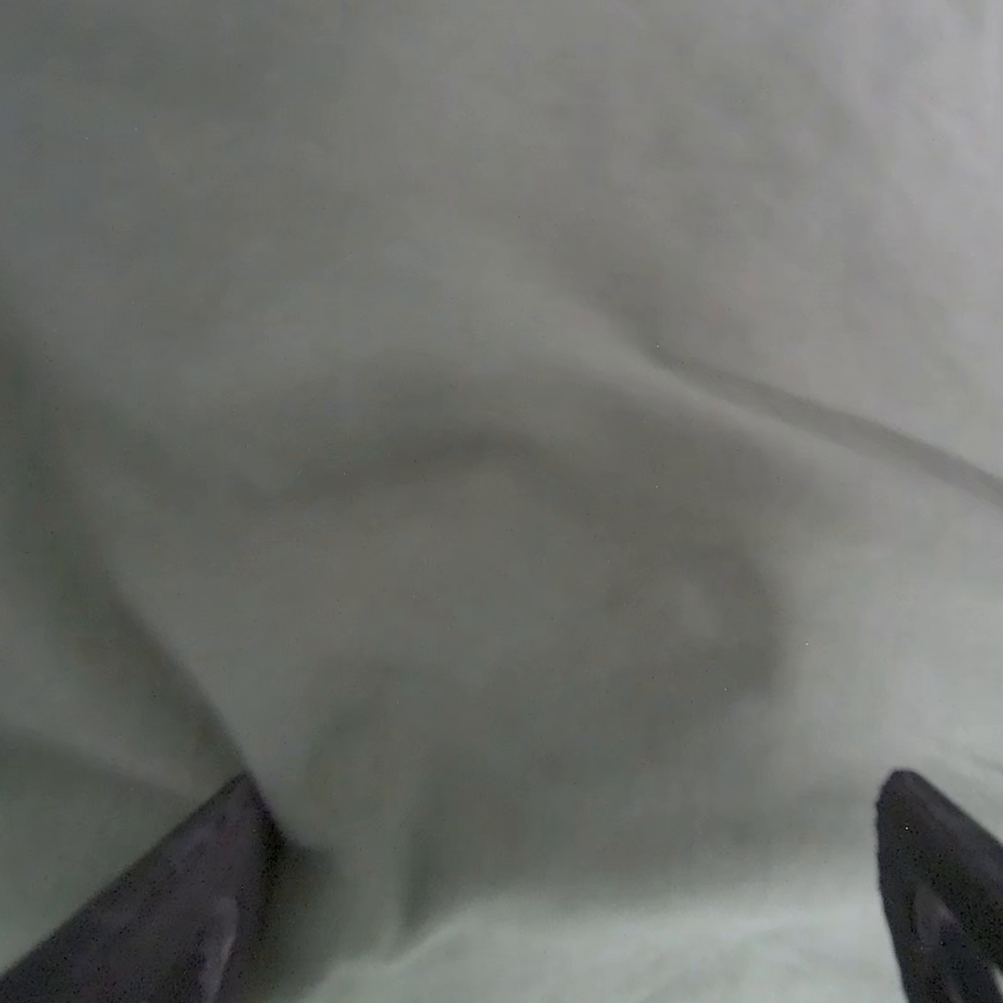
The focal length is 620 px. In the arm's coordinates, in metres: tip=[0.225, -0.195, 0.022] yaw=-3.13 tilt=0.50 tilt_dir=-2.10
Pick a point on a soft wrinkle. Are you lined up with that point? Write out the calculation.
Soft wrinkle: pixel (909, 446)
Going straight down, the gripper lands at: (533, 771)
Gap right in the image ~ 0.076 m
Gap up in the image ~ 0.052 m
Image right, in the arm's axes = (cos(yaw), sin(yaw)) = (cos(-3.13), sin(-3.13)) = (-1.000, -0.012)
Image up, in the arm's axes = (-sin(yaw), cos(yaw)) = (0.012, -1.000)
Move = gap right * image right + gap up * image up = 0.076 * (-1.000, -0.012) + 0.052 * (0.012, -1.000) = (-0.075, -0.053) m
Goal = tip + move = (0.225, -0.195) + (-0.075, -0.053) = (0.150, -0.248) m
Length of the move = sqrt((-0.075)**2 + (-0.053)**2) = 0.092 m
Lined up (within 0.02 m)? 0.092 >= 0.02, so no
